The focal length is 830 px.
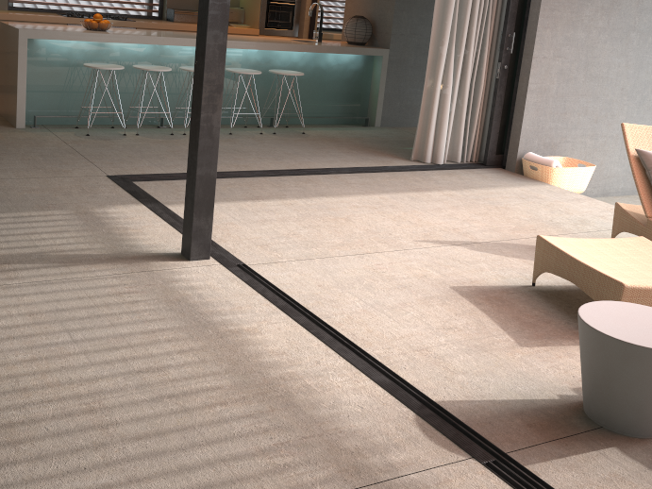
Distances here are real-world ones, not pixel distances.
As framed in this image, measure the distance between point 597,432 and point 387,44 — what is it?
6816 millimetres

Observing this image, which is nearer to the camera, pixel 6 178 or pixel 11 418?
pixel 11 418

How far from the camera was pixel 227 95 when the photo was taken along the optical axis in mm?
8643

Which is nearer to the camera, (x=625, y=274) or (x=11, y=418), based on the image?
(x=11, y=418)

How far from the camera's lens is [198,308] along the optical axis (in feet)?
12.9

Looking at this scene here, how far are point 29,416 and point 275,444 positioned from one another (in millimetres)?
843

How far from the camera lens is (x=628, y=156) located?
18.6ft

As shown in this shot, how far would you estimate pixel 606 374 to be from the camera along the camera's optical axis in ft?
10.6

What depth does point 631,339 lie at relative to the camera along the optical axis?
314cm

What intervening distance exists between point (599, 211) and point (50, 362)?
4.84 meters

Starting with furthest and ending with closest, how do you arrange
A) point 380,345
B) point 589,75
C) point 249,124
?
point 249,124, point 589,75, point 380,345

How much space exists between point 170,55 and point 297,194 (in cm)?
279

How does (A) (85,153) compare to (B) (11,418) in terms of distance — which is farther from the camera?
(A) (85,153)

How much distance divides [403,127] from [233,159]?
3.18 metres

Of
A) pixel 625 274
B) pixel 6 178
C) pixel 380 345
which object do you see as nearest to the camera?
pixel 380 345

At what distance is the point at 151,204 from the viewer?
5.50 m

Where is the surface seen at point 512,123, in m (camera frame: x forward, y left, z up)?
(7.90, -1.76, 1.15)

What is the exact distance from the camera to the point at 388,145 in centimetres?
851

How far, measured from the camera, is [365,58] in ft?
30.9

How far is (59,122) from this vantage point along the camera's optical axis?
7780 mm

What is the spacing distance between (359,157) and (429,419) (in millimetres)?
4847

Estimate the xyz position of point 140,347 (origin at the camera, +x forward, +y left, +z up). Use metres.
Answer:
(3.45, 0.77, -0.42)

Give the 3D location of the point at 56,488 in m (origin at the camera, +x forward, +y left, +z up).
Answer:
(2.51, 0.80, -0.72)
